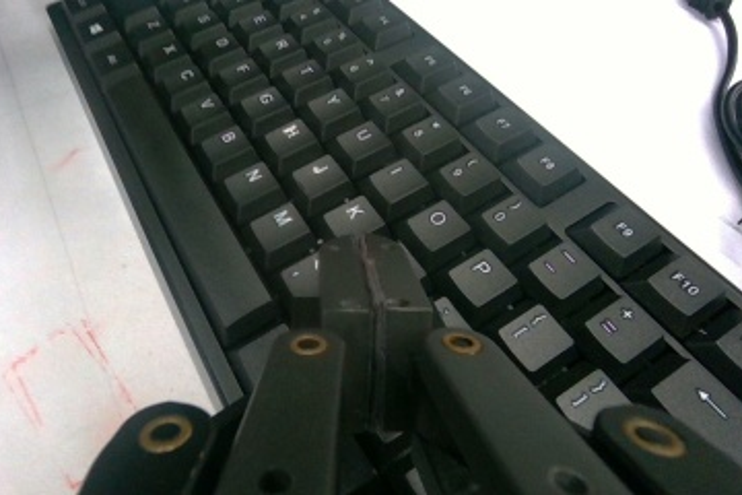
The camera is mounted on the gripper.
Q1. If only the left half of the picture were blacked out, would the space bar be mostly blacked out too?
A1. yes

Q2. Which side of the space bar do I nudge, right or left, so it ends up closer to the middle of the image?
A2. left

